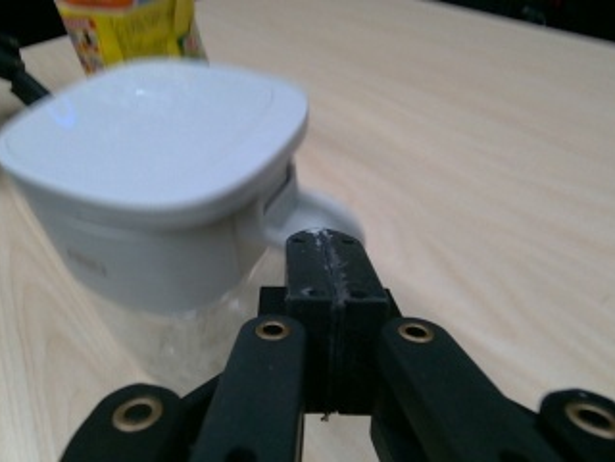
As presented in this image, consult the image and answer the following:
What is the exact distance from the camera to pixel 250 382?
57 mm

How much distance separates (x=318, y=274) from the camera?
0.09 m

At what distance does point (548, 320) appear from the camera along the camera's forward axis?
0.664 feet

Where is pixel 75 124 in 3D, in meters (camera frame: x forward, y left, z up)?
(0.119, 0.069, 0.032)

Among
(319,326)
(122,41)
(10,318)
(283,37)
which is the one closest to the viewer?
(319,326)

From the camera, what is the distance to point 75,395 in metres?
0.18

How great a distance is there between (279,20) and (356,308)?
51.8 centimetres

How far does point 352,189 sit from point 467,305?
10.3cm

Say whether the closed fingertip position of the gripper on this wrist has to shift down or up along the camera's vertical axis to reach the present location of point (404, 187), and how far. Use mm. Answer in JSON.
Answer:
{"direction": "up", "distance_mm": 34}

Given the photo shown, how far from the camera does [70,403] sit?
0.17 m

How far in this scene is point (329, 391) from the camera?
0.08 m

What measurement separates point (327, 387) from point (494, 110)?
325 millimetres

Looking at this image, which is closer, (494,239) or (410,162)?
(494,239)

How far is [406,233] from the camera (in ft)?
0.80

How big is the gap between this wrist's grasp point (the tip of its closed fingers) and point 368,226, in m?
0.14

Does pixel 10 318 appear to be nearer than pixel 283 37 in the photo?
Yes

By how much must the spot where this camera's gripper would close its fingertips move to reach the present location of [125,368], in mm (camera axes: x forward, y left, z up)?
(73, 84, -57)

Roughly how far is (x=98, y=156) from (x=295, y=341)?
2.99 inches

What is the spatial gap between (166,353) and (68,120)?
115mm

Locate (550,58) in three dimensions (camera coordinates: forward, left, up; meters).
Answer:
(0.406, -0.227, 0.162)

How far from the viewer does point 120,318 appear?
20.6 centimetres

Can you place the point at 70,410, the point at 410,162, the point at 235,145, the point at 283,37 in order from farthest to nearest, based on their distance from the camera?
the point at 283,37 → the point at 410,162 → the point at 70,410 → the point at 235,145

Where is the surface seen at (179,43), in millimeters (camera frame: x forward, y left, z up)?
(270, 85, 124)

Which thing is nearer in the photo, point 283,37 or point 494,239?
point 494,239

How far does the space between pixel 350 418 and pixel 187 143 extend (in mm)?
127

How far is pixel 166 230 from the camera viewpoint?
99 mm

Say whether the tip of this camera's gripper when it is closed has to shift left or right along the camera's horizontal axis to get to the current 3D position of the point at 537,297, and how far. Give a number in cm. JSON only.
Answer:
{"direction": "right", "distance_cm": 11.1}
